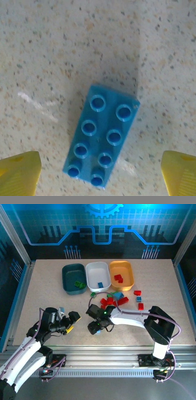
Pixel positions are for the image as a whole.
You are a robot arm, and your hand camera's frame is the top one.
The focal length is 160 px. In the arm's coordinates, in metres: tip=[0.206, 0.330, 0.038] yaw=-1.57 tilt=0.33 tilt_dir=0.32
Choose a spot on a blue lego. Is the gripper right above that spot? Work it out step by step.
Blue lego: at (101, 139)
Going straight down, the gripper lands at: (101, 155)
Error right in the image ~ 0.001 m
Error up in the image ~ 0.010 m
Image right, in the arm's axes = (cos(yaw), sin(yaw)) = (cos(-1.57), sin(-1.57)) = (0.001, -1.000)
Image up, in the arm's axes = (-sin(yaw), cos(yaw)) = (1.000, 0.001)
Move = error right * image right + error up * image up = 0.001 * (0.001, -1.000) + 0.010 * (1.000, 0.001) = (0.010, -0.001) m
Target = tip + move = (0.206, 0.330) + (0.010, -0.001) = (0.216, 0.329) m
Distance to move = sqrt(0.010**2 + (-0.001)**2) = 0.010 m
Lined up (within 0.02 m)? 0.010 < 0.02, so yes
